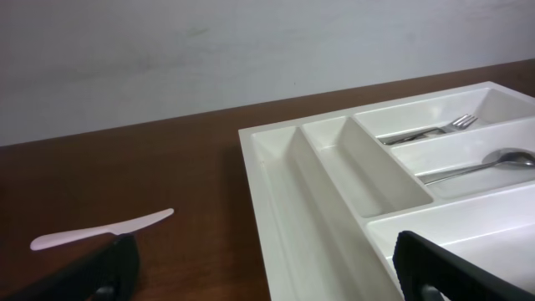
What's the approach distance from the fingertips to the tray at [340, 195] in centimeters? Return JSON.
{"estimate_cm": 15.9}

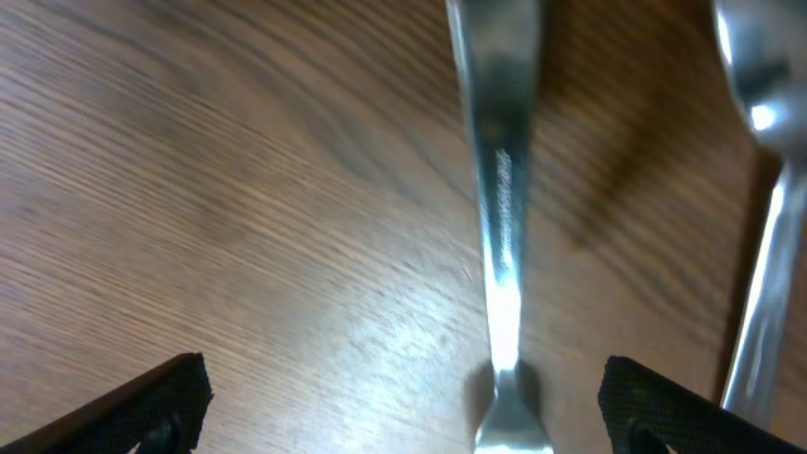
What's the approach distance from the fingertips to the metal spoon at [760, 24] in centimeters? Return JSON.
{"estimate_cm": 3.0}

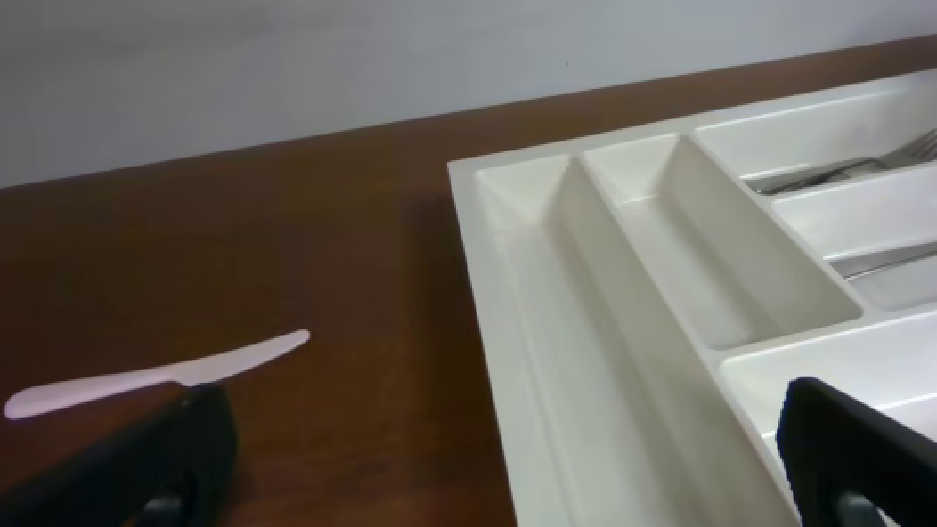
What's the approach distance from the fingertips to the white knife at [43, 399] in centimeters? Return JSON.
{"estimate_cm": 18.1}

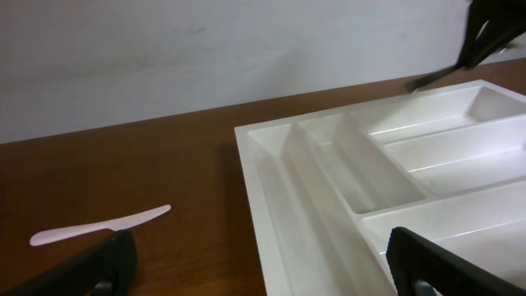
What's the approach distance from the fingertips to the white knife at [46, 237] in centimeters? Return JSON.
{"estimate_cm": 18.1}

